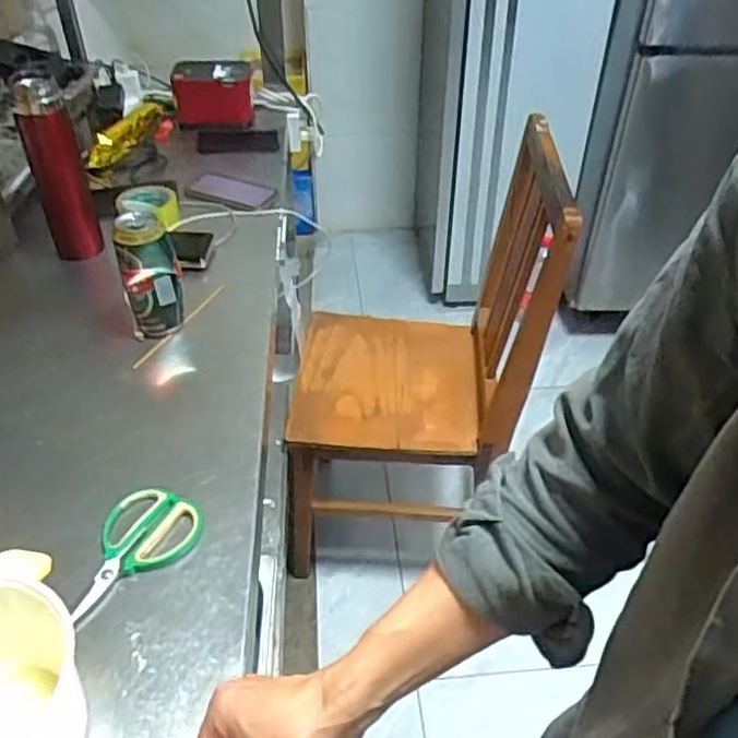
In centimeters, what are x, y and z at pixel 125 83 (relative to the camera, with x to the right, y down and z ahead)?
(-55.7, -65.2, 165.1)

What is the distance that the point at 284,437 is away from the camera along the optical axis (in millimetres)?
1322

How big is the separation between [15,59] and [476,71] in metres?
1.021

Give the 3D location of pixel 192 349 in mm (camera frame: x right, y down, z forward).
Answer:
(-245, -27, 1005)

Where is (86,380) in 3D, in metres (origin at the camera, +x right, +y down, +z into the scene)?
(-0.382, 0.016, 0.978)

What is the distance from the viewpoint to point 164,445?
0.856m

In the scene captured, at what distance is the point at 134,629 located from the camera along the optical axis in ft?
2.253

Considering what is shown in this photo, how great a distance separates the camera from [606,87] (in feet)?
5.612

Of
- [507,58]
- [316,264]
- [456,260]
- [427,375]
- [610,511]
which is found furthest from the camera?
[316,264]

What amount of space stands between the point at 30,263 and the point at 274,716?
3.171ft

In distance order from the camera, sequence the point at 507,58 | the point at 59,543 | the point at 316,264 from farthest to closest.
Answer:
the point at 316,264 > the point at 507,58 > the point at 59,543

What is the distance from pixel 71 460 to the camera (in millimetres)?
868

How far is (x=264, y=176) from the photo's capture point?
161.9 centimetres

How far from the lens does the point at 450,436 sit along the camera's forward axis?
51.37 inches

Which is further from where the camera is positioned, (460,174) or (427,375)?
(460,174)

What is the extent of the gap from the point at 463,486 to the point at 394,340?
0.382 meters

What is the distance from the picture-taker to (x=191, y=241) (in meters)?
1.218

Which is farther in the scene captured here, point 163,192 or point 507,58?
point 507,58

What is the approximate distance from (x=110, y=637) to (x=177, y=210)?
807 millimetres

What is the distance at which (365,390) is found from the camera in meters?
1.413

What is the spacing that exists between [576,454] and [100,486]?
0.593m

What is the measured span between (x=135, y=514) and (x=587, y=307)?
5.602ft

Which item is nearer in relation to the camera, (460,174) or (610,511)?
(610,511)
